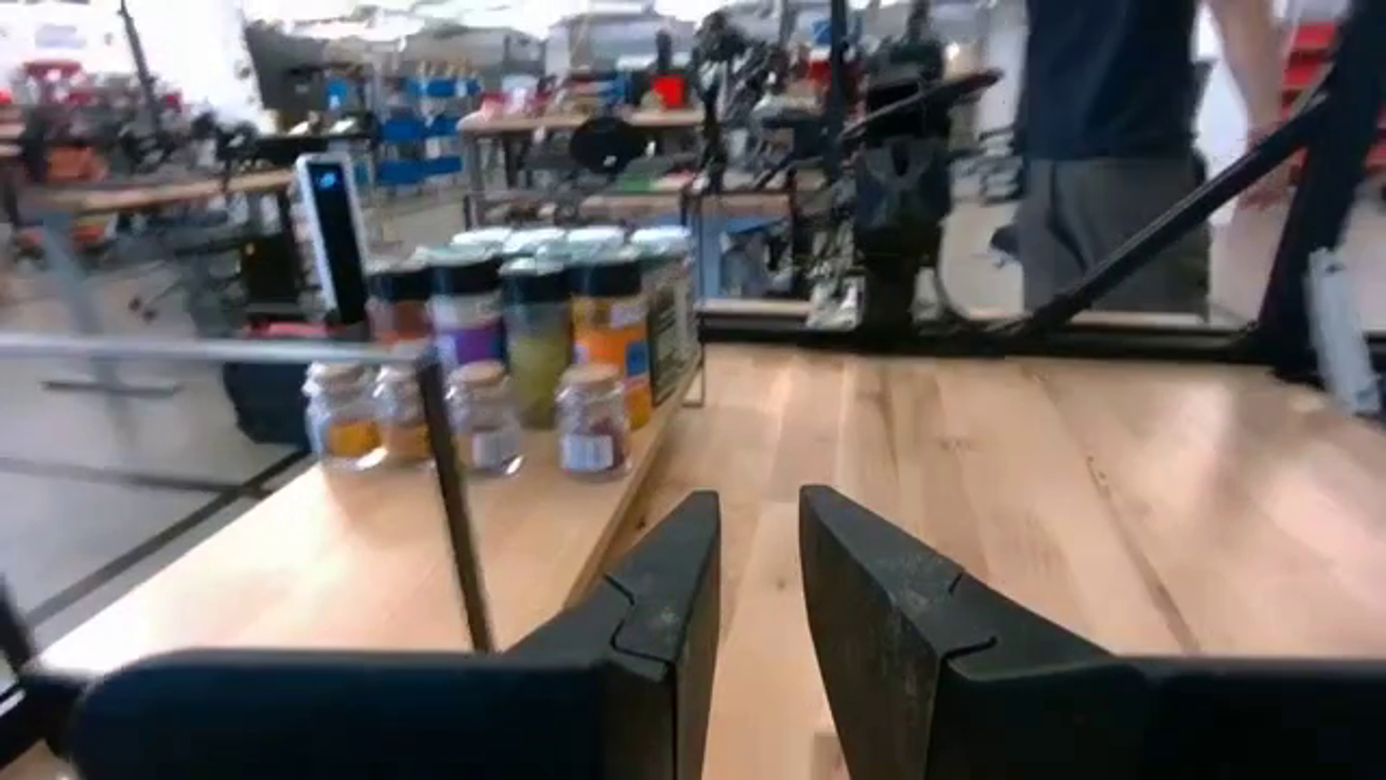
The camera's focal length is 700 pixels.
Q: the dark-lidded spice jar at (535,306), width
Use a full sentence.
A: A grasp on the dark-lidded spice jar at (535,306) requires a jaw opening of about 4.2 cm.
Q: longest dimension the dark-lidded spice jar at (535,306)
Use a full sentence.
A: The actual length of the dark-lidded spice jar at (535,306) is close to 10.7 cm.
